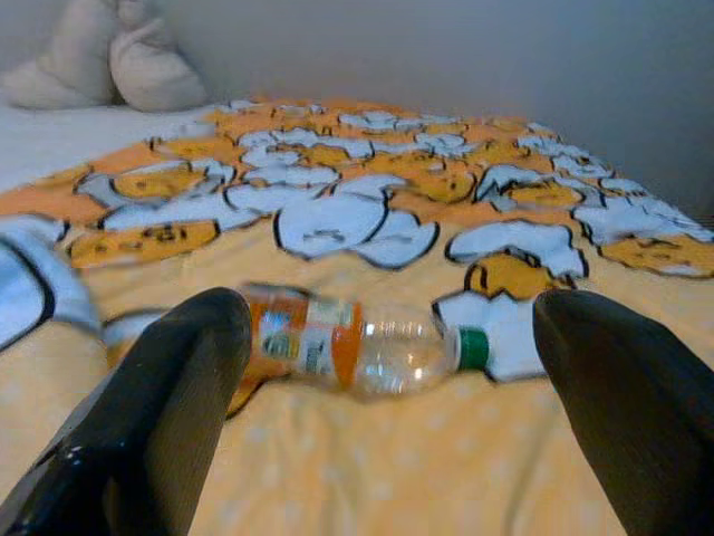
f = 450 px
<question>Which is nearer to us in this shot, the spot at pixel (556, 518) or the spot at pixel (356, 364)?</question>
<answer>spot at pixel (556, 518)</answer>
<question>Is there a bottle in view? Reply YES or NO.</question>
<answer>YES</answer>
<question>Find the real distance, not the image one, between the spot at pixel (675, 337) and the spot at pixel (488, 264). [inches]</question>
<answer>14.2</answer>
